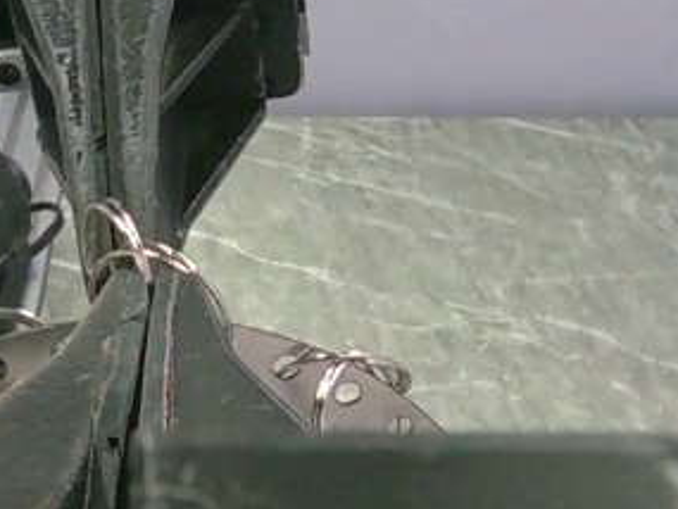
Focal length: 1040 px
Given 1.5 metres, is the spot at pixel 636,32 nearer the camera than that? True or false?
True.
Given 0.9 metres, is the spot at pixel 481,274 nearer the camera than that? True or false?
True.
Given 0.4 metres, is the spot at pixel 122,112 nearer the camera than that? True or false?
True.
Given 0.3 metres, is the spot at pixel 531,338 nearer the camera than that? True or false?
False.
